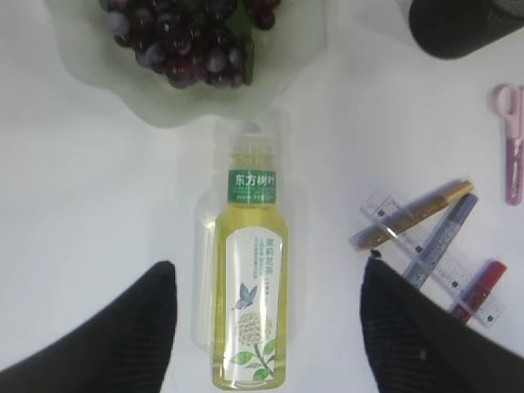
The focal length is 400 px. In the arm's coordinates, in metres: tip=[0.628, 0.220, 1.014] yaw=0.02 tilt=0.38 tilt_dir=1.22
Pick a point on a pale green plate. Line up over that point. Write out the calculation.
Pale green plate: at (93, 59)
Spot straight below the gripper: (229, 219)
Offset right in the image ≈ -0.107 m
Offset up in the image ≈ 0.125 m
Image right, in the arm's axes = (cos(yaw), sin(yaw)) = (cos(0.02), sin(0.02)) = (1.000, 0.020)
Image up, in the arm's axes = (-sin(yaw), cos(yaw)) = (-0.020, 1.000)
Move = offset right × image right + offset up × image up = -0.107 × (1.000, 0.020) + 0.125 × (-0.020, 1.000) = (-0.110, 0.123) m
Target = tip + move = (0.628, 0.220) + (-0.110, 0.123) = (0.518, 0.343) m
Length of the move = √((-0.110)² + 0.123²) = 0.165 m
Lined up before moving (within 0.02 m)? 0.165 ≥ 0.02, so no
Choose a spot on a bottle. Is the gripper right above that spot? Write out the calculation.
Bottle: at (250, 300)
Spot straight below the gripper: (229, 219)
Offset right in the image ≈ 0.016 m
Offset up in the image ≈ -0.061 m
Image right, in the arm's axes = (cos(yaw), sin(yaw)) = (cos(0.02), sin(0.02)) = (1.000, 0.020)
Image up, in the arm's axes = (-sin(yaw), cos(yaw)) = (-0.020, 1.000)
Move = offset right × image right + offset up × image up = 0.016 × (1.000, 0.020) + (-0.061) × (-0.020, 1.000) = (0.017, -0.061) m
Target = tip + move = (0.628, 0.220) + (0.017, -0.061) = (0.645, 0.159) m
Length of the move = √(0.017² + (-0.061)²) = 0.063 m
Lined up (within 0.02 m)? 0.063 ≥ 0.02, so no
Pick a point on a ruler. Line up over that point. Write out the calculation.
Ruler: at (450, 273)
Spot straight below the gripper: (229, 219)
Offset right in the image ≈ 0.216 m
Offset up in the image ≈ -0.058 m
Image right, in the arm's axes = (cos(yaw), sin(yaw)) = (cos(0.02), sin(0.02)) = (1.000, 0.020)
Image up, in the arm's axes = (-sin(yaw), cos(yaw)) = (-0.020, 1.000)
Move = offset right × image right + offset up × image up = 0.216 × (1.000, 0.020) + (-0.058) × (-0.020, 1.000) = (0.217, -0.054) m
Target = tip + move = (0.628, 0.220) + (0.217, -0.054) = (0.845, 0.166) m
Length of the move = √(0.217² + (-0.054)²) = 0.224 m
Lined up before moving (within 0.02 m)? 0.224 ≥ 0.02, so no
